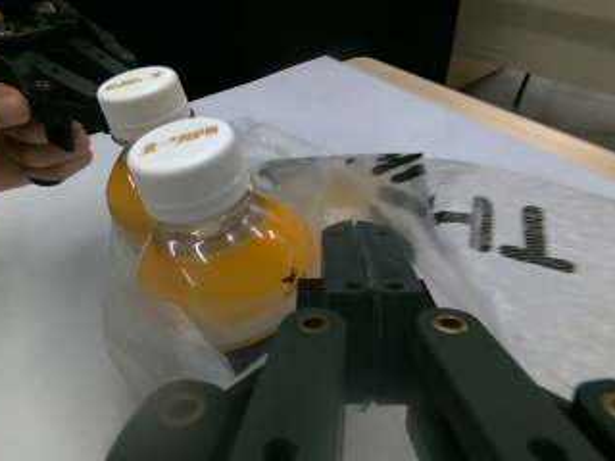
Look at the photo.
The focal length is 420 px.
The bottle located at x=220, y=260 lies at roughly 4.5 inches from the camera.
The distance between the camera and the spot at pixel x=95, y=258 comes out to 13.5 inches.
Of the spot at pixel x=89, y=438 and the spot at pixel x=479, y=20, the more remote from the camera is the spot at pixel x=479, y=20.
